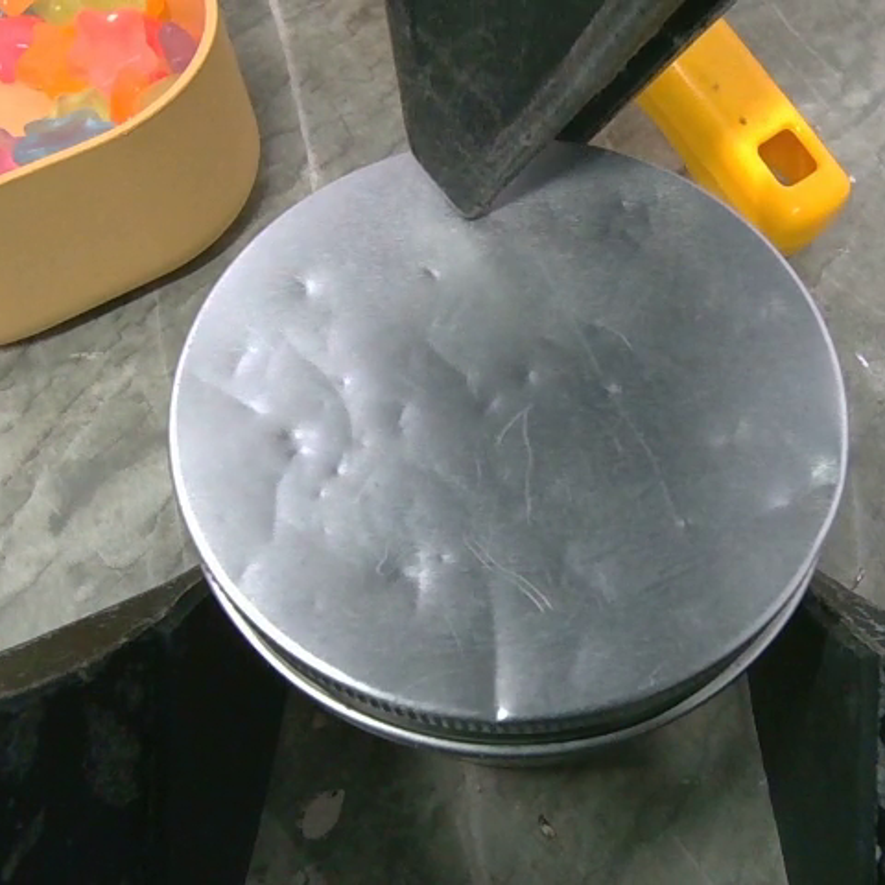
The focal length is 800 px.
(1) How far should the jaws open to grab the round metal lid?
Solution: around 7.8cm
(2) What's the depth to the round metal lid?
Solution: around 9.3cm
